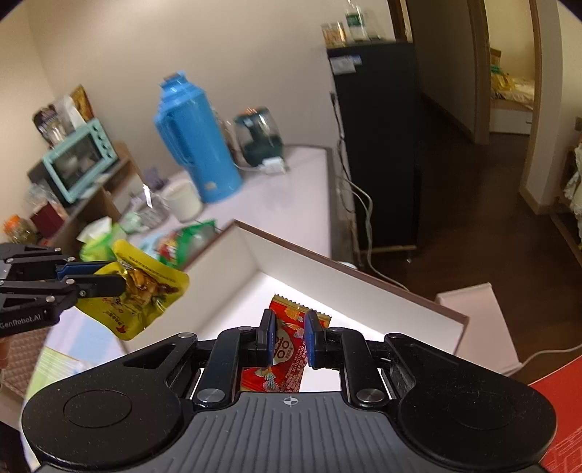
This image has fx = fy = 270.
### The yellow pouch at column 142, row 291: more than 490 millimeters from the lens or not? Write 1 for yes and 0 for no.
0

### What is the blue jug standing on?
The blue jug is standing on the white table.

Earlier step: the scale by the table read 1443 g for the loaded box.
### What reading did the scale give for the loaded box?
1443 g

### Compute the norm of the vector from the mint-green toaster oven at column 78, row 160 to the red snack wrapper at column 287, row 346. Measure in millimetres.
1582 millimeters

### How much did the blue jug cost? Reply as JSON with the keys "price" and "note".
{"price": null, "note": "I can't tell the price of the jug from the photo."}

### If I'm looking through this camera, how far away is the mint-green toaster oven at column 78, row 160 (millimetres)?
1075 millimeters

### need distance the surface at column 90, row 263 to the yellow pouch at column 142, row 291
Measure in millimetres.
54 millimeters

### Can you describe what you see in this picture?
A black gripper is over an open white box with a red packet at its jaws, while another gripper on the left holds a yellow wrapper near a table with household items.

